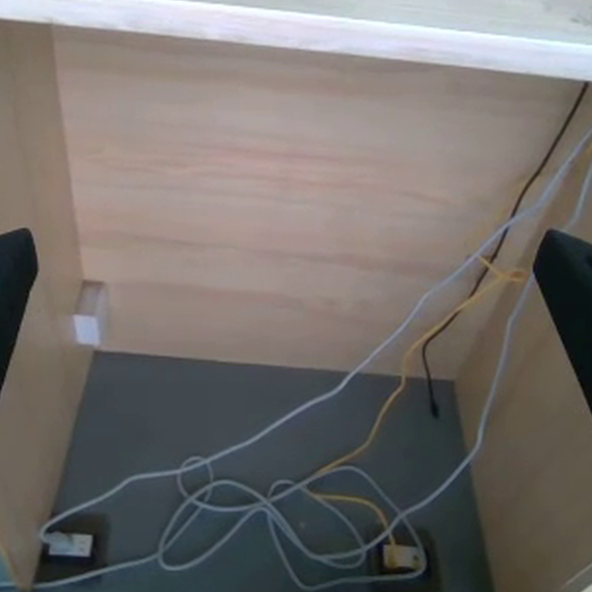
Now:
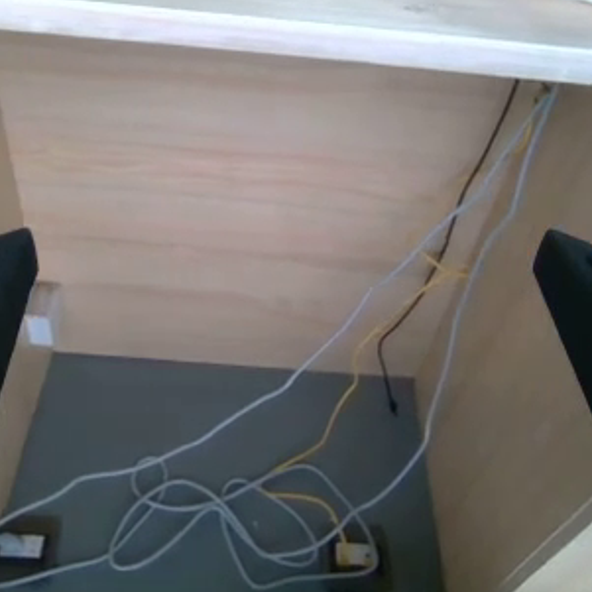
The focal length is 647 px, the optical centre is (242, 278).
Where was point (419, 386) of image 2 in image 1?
[460, 389]
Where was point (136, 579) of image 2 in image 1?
[186, 578]
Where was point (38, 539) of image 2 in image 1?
[87, 539]
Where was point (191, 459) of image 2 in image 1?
[237, 460]
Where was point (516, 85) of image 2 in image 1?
[584, 89]
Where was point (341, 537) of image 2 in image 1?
[390, 540]
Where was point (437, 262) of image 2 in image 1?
[491, 266]
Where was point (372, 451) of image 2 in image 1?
[416, 453]
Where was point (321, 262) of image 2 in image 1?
[372, 264]
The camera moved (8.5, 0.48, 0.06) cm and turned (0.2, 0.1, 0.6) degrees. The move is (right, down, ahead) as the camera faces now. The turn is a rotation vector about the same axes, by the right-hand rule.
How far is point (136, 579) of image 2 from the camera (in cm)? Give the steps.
Match in image 1: (186, 578)
Lens distortion: small
With the camera's turn undone = (186, 578) rotated by (-0.2, -0.1, -0.6) degrees = (188, 581)
Shift in x = 188 - 136 = 52 px
Pixels from centre = 188 - 242 = -54 px
Depth = (focal length * move right - pixels from centre * move ahead) / shift = (647 * 8.5 - (-54) * 0.06) / 52 = (5499.5 - (-3.24)) / 52 = 5502.74 / 52 = 105.8 cm
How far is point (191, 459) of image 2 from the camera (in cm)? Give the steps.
Match in image 1: (237, 460)
Lens distortion: small
With the camera's turn undone = (237, 460) rotated by (-0.2, -0.1, -0.6) degrees = (238, 462)
Shift in x = 238 - 191 = 47 px
Pixels from centre = 238 - 242 = -4 px
Depth = (focal length * move right - pixels from centre * move ahead) / shift = (647 * 8.5 - (-4) * 0.06) / 47 = (5499.5 - (-0.24)) / 47 = 5499.74 / 47 = 117.0 cm
